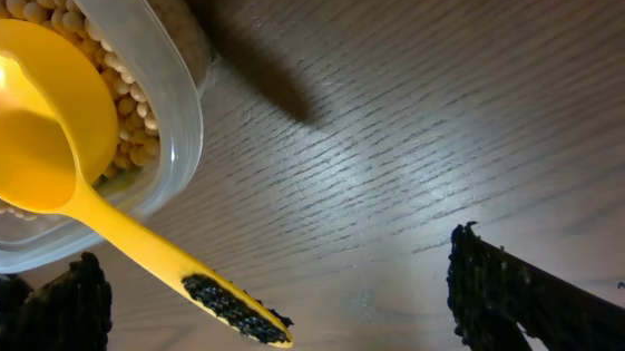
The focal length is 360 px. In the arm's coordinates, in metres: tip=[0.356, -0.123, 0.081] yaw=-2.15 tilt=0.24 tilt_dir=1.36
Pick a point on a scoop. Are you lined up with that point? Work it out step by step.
Scoop: at (12, 94)
Going straight down, the gripper lands at: (309, 127)
Error right in the image ~ -0.103 m
Error up in the image ~ 0.029 m
Image right, in the arm's axes = (cos(yaw), sin(yaw)) = (cos(-2.15), sin(-2.15)) = (-0.547, -0.837)
Image up, in the arm's axes = (-sin(yaw), cos(yaw)) = (0.837, -0.547)
Move = error right * image right + error up * image up = -0.103 * (-0.547, -0.837) + 0.029 * (0.837, -0.547) = (0.081, 0.070) m
New position = tip + move = (0.356, -0.123) + (0.081, 0.070) = (0.437, -0.053) m
Distance to move = sqrt(0.081**2 + 0.070**2) = 0.107 m
Lined up (within 0.02 m)? 0.107 >= 0.02, so no
